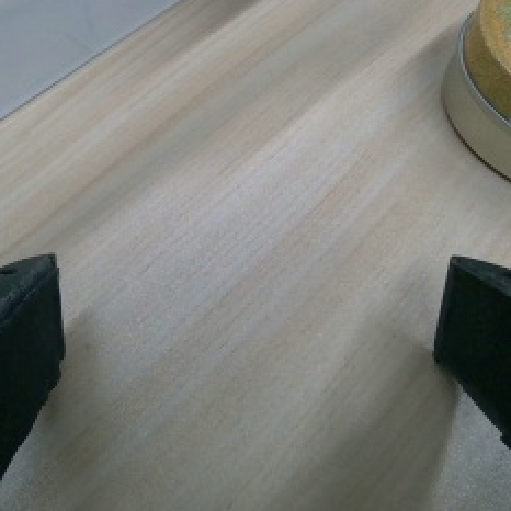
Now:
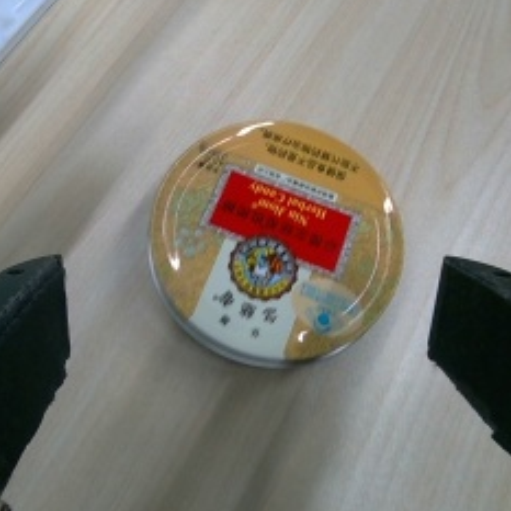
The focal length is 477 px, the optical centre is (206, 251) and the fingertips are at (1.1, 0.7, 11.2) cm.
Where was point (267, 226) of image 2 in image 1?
out of view
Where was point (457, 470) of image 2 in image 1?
out of view
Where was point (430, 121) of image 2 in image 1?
out of view
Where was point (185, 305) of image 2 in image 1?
out of view
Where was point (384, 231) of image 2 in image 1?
out of view
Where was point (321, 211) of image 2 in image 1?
out of view
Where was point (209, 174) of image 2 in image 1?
out of view
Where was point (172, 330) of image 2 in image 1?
[463, 154]
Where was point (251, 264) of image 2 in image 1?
out of view
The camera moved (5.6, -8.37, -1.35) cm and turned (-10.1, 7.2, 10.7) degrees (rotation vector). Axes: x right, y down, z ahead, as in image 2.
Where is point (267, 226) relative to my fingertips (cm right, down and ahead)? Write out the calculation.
Match in image 1: out of view, so can't triangulate
Depth by eye: about 12.9 cm
Right of the camera = (x - centre x) * depth / focal length = (267 - 206) * 12.9 / 477 = 1.6 cm
Down from the camera = (y - centre y) * depth / focal length = (226 - 251) * 12.9 / 477 = -0.7 cm
Offset = (right, down, depth) - fingertips = (1.6, -0.7, 12.9) - (1.1, 0.7, 11.2) = (0.5, -1.4, 1.7) cm
Would the fingertips close on that exact spot? no
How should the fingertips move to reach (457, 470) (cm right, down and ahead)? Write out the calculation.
Match in image 1: out of view, so can't triangulate
Depth by eye: about 13.5 cm
Right of the camera = (x - centre x) * depth / focal length = (457 - 206) * 13.5 / 477 = 7.1 cm
Down from the camera = (y - centre y) * depth / focal length = (470 - 251) * 13.5 / 477 = 6.2 cm
Offset = (right, down, depth) - fingertips = (7.1, 6.2, 13.5) - (1.1, 0.7, 11.2) = (6.0, 5.5, 2.3) cm
Would the fingertips close on that exact spot? no
